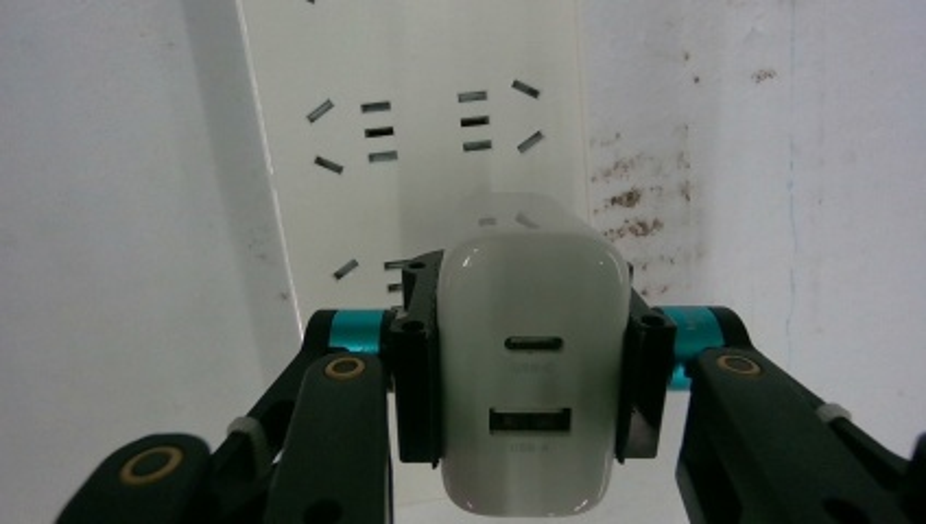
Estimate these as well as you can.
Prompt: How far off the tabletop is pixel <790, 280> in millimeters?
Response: It's 0 mm up.

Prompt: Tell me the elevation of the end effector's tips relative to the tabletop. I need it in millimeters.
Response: I'd estimate 50 mm.

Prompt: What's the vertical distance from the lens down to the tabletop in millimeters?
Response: It's 158 mm up.

